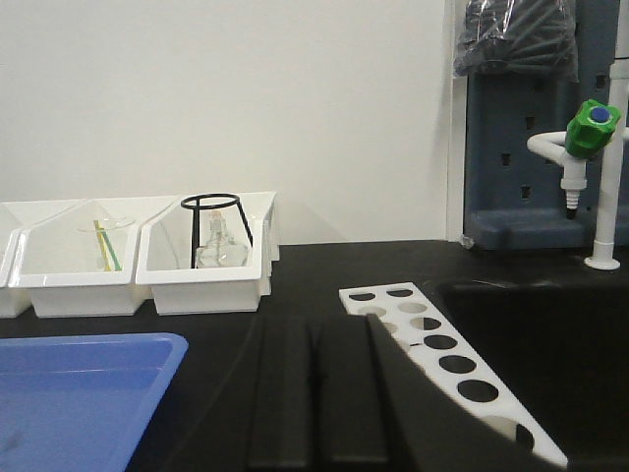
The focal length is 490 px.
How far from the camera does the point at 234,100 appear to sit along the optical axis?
814 mm

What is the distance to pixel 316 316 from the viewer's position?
1.957 ft

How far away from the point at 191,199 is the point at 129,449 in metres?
0.41

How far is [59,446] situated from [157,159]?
542mm

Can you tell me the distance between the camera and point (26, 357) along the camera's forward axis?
1.646ft

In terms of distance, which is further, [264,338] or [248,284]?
[248,284]

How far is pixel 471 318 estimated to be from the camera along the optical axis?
64.9 cm

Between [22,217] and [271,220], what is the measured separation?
16.79 inches

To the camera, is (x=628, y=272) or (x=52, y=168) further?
(x=52, y=168)

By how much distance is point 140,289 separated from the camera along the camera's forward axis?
0.64m

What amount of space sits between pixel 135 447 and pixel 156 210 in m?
0.50

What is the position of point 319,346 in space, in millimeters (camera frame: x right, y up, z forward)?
(1, -25, 100)

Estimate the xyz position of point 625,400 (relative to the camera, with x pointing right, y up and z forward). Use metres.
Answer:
(0.341, -0.194, 0.536)

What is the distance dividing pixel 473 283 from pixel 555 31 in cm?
36.9

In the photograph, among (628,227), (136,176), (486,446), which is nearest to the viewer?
(486,446)

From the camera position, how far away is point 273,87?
806 millimetres

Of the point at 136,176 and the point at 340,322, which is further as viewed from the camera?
the point at 136,176

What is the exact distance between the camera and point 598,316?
2.131 feet

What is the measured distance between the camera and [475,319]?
64.9 centimetres

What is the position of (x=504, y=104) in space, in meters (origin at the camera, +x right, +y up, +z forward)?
(0.299, 0.187, 0.769)

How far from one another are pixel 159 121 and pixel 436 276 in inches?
20.54

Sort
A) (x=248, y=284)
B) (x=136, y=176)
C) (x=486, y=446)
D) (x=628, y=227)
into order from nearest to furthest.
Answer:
(x=486, y=446) → (x=248, y=284) → (x=628, y=227) → (x=136, y=176)

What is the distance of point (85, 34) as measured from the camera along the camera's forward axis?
0.80m
